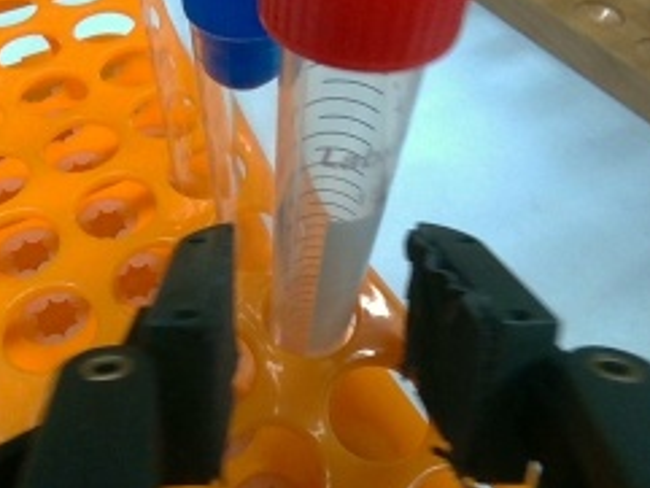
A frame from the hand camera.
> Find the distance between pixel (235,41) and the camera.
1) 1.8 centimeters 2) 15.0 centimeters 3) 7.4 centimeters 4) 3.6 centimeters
3
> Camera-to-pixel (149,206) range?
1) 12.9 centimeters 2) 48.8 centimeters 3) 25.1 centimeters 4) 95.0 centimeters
1
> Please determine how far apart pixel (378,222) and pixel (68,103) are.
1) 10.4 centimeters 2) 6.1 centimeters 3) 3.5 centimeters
1
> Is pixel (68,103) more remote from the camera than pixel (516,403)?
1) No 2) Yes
2
